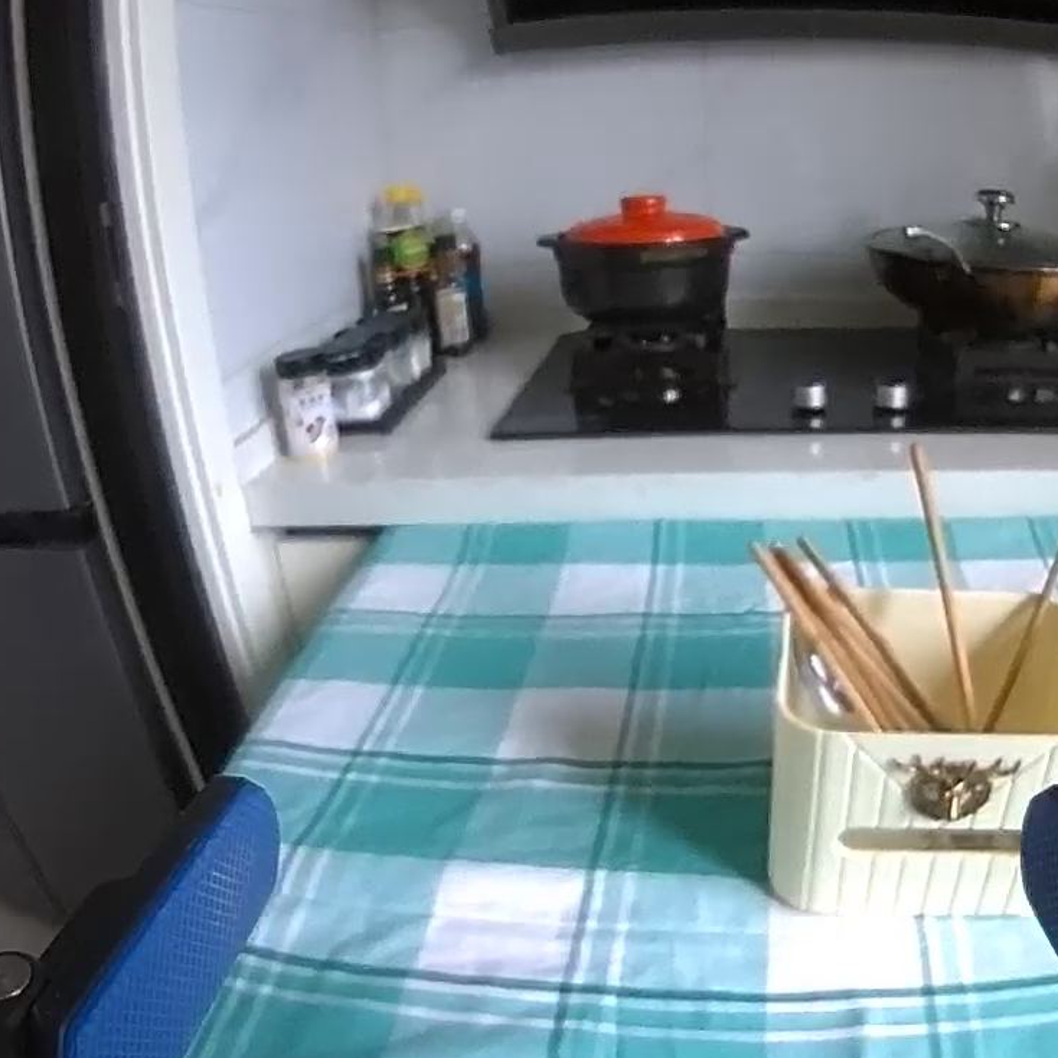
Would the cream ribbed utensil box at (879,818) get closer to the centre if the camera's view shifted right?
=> yes
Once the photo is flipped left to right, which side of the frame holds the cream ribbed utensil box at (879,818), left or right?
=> left
